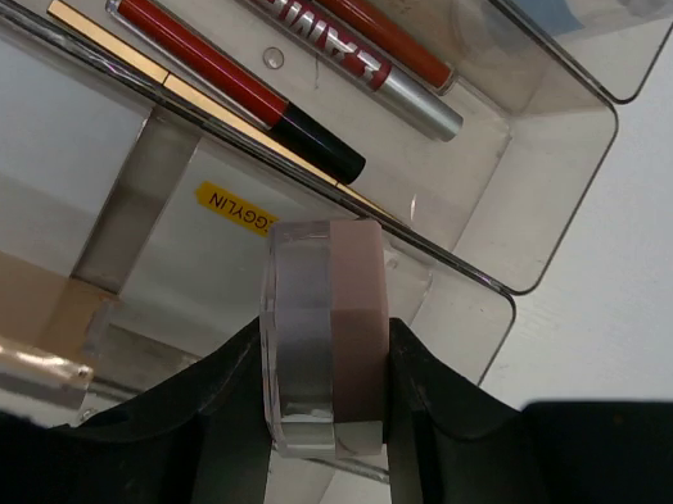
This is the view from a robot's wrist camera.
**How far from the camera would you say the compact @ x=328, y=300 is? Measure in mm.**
113 mm

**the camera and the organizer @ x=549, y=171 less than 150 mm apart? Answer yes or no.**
no

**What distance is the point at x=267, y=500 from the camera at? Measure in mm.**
226 mm

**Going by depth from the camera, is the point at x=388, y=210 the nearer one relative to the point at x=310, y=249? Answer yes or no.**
no

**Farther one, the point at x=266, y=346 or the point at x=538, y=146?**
the point at x=538, y=146

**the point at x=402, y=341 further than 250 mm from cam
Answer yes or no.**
no

